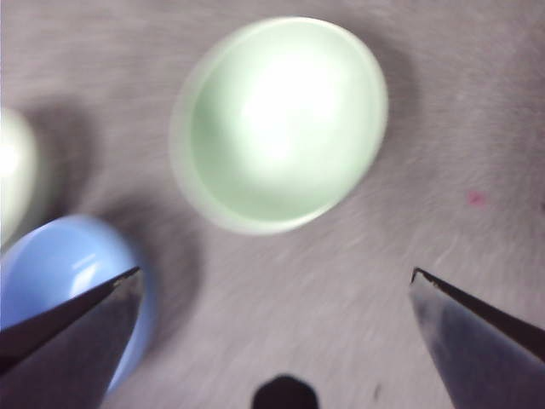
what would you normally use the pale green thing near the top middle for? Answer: holding food
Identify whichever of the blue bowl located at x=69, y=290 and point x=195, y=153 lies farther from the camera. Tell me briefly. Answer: That's the blue bowl located at x=69, y=290.
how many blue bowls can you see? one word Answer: one
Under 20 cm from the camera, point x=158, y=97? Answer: no
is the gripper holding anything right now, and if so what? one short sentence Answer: no, the gripper is open with nothing held between its fingers.
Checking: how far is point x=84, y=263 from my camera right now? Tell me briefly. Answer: 32.3 cm, roughly.
